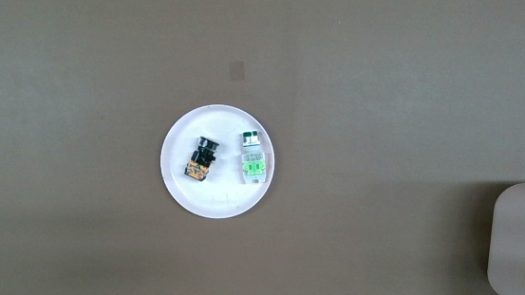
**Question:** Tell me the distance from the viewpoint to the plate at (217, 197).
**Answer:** around 616 millimetres

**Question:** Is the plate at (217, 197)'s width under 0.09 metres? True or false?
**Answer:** false

